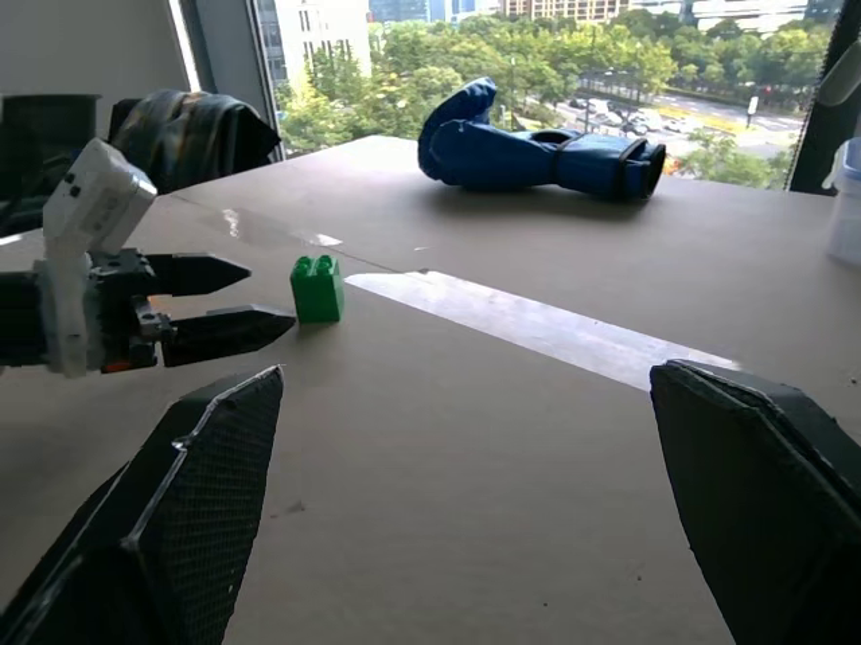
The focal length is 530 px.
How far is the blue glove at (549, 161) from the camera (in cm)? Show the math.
Actual size ≈ 27.2 cm
Opposite edges: (427, 116), (647, 198)
Size in pixels = sqrt((647 - 427)^2 + (198 - 116)^2) = 235 px
Depth = focal length * actual size / size in pixels = 530 * 27.2 / 235 = 61.3 cm
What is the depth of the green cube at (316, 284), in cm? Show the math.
Actual size ≈ 4.9 cm
Opposite edges: (313, 258), (321, 324)
Size in pixels = sqrt((321 - 313)^2 + (324 - 258)^2) = 66 px
Depth = focal length * actual size / size in pixels = 530 * 4.9 / 66 = 39.3 cm
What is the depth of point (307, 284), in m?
0.38
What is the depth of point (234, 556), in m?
0.08
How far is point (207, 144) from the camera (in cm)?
98.8
